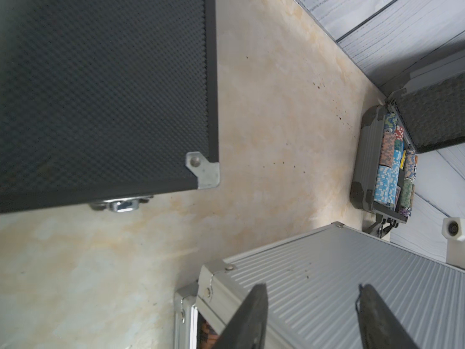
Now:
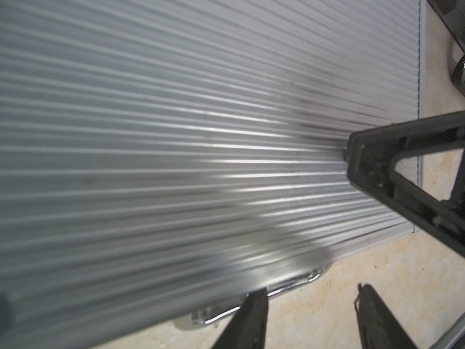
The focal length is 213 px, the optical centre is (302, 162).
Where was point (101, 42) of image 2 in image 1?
out of view
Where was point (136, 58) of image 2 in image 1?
out of view
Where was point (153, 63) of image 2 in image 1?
out of view
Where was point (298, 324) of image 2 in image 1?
out of view
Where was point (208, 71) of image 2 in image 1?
out of view
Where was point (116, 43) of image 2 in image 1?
out of view
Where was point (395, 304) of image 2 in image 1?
out of view
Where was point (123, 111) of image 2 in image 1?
out of view
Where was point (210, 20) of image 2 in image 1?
out of view
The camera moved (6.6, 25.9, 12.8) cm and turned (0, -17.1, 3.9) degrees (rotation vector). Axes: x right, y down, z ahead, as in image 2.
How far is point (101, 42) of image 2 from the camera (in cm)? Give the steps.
Match in image 1: out of view, so can't triangulate
Depth ≈ 6.1 cm
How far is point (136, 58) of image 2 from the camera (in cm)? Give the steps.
Match in image 1: out of view, so can't triangulate
Depth ≈ 6.5 cm
